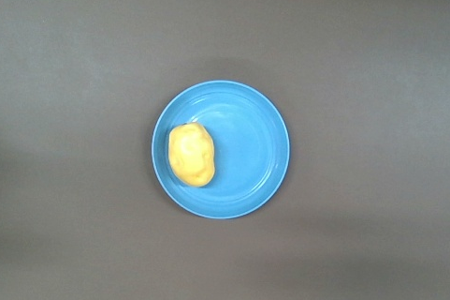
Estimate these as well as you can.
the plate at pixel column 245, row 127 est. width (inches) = 7.9
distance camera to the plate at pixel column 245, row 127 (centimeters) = 54.0
